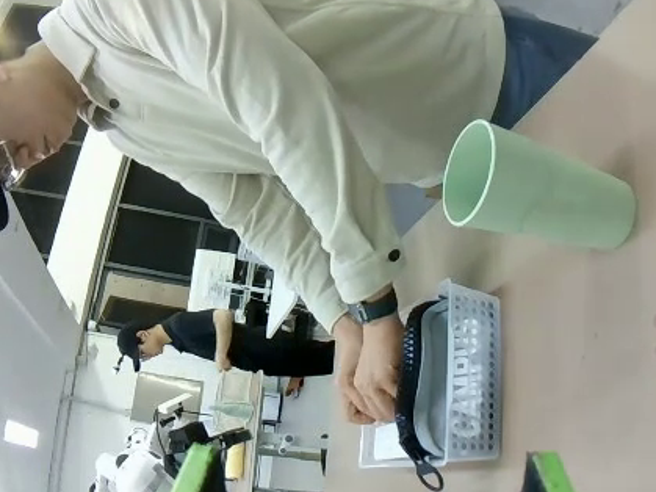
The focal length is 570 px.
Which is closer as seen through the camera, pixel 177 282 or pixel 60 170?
pixel 60 170

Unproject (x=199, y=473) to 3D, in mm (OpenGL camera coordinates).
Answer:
(-29, -51, -119)

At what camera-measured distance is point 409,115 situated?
775mm

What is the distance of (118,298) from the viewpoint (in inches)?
233.75

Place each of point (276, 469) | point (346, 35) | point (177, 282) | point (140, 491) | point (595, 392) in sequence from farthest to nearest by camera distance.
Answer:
point (177, 282) > point (276, 469) > point (140, 491) > point (346, 35) > point (595, 392)

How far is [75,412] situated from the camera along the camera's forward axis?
4936 millimetres

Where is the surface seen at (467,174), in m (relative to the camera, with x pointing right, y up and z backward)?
(0.122, 0.064, -0.487)

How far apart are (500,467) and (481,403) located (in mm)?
76

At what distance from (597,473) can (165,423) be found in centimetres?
87.2

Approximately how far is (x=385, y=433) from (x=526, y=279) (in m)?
0.29

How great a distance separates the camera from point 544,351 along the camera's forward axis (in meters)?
0.55

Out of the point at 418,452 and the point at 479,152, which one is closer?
the point at 479,152

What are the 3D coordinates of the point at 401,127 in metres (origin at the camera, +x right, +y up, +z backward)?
(0.103, 0.168, -0.788)

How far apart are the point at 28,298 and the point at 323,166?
13.838 feet

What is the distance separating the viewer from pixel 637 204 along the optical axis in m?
0.45

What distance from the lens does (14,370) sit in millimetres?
3762

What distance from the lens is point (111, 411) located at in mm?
5094

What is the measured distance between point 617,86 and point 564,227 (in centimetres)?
17.8

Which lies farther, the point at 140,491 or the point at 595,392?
the point at 140,491

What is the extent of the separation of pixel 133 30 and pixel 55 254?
5111mm

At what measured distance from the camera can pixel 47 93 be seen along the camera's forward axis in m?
0.71

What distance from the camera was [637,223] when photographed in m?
0.44

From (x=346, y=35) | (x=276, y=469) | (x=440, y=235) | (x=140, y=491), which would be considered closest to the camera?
(x=346, y=35)
